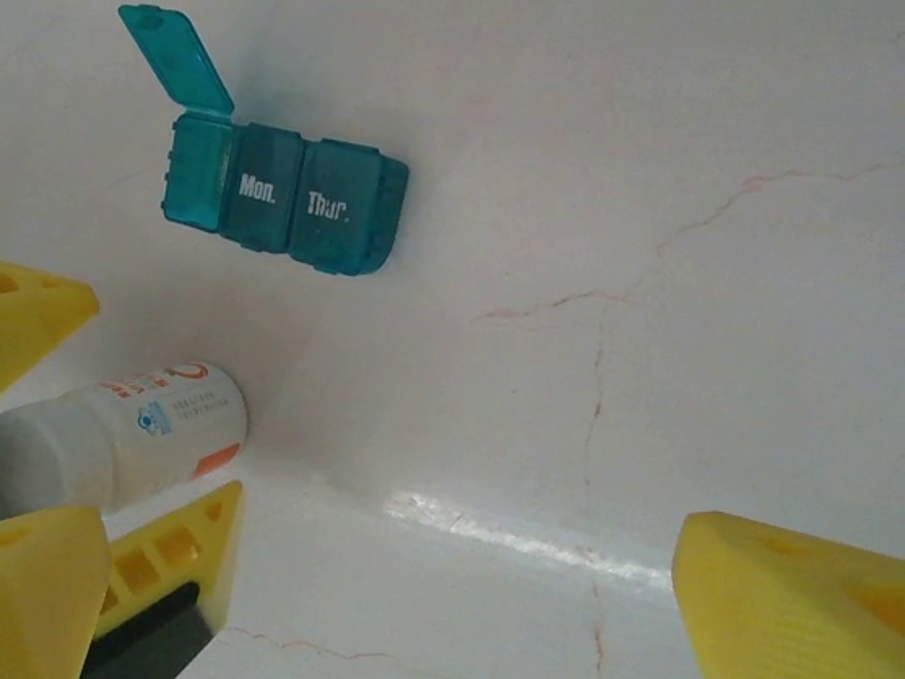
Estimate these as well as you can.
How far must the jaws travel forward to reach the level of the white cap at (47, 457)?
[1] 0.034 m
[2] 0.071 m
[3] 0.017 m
2
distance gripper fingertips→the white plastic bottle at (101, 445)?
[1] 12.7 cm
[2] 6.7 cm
1
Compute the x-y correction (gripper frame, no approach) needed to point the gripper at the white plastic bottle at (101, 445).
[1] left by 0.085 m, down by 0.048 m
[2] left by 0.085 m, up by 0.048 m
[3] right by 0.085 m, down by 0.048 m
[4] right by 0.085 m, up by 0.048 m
1
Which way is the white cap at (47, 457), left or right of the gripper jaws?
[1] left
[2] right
1
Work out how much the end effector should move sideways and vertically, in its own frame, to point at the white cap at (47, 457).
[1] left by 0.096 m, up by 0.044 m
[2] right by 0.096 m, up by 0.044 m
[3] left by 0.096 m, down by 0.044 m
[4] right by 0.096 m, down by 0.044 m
3
